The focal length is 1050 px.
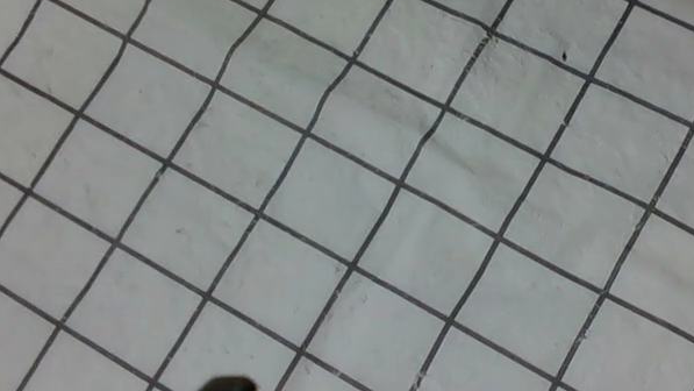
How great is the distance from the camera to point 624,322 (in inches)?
15.84

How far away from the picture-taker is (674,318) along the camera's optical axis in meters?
0.399

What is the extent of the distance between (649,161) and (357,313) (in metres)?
0.133

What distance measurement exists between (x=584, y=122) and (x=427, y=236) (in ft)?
0.263

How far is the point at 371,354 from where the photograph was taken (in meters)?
0.423

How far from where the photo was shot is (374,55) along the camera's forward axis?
1.500 ft

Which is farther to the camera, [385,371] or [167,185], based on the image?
[167,185]

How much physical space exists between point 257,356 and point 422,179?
98mm

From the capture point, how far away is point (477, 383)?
0.410m

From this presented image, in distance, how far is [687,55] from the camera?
42.5 cm

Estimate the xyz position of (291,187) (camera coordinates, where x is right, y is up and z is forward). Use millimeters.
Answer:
(-23, 3, 449)

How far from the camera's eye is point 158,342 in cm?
44.5

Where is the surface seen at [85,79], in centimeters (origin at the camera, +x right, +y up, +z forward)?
(-11.5, 5.1, 48.3)

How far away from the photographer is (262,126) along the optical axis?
1.505 ft

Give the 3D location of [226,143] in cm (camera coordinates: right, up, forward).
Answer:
(-5.1, 2.2, 46.1)

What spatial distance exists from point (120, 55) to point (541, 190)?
0.647 ft

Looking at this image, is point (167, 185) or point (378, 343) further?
point (167, 185)

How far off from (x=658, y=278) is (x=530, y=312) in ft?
0.171

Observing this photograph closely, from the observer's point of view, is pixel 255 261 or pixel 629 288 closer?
pixel 629 288

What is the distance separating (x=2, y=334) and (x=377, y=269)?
6.26 inches

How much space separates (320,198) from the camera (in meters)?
0.445
